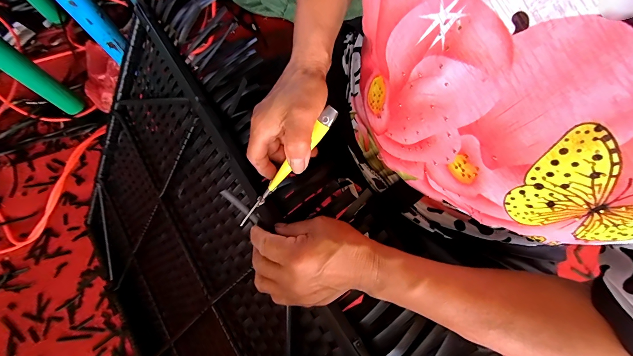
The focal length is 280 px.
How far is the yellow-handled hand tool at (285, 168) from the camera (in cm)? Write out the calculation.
Opposite edges: (332, 107), (241, 226)
True size parallel to the image plane ≈ 14.0 cm
Apparent size = √((332 - 241)² + (226 - 107)²) = 150 px
Distance = focal length × true size / apparent size = 280 × 14.0 / 150 = 26.1 cm
